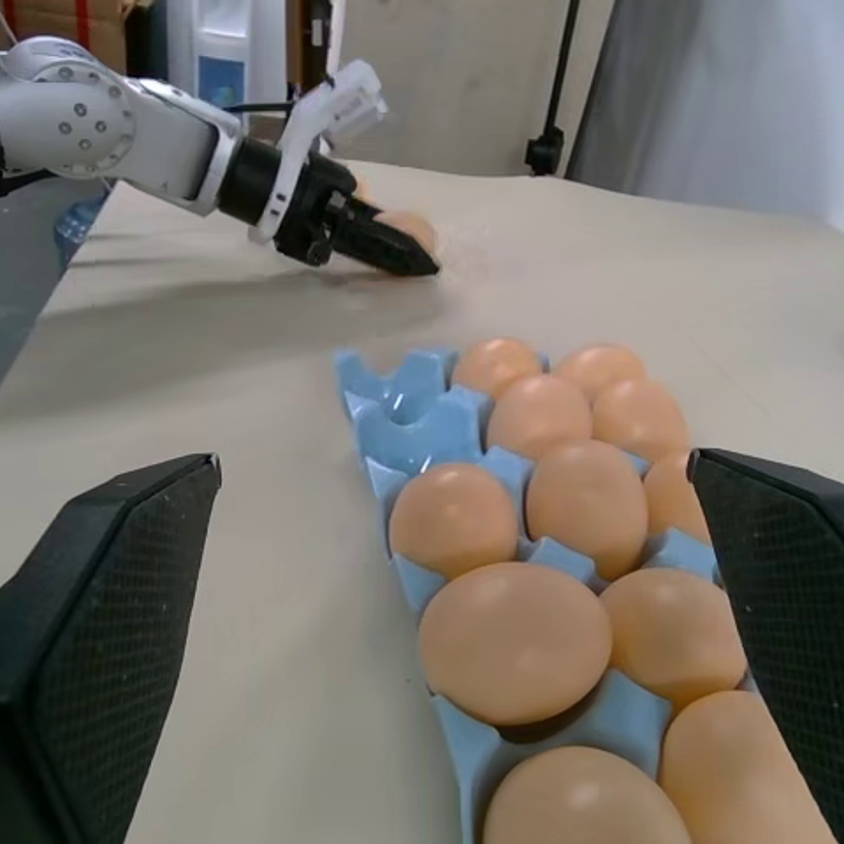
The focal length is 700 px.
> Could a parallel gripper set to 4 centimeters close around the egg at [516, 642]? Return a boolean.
False
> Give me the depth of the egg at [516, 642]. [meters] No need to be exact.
0.18 meters
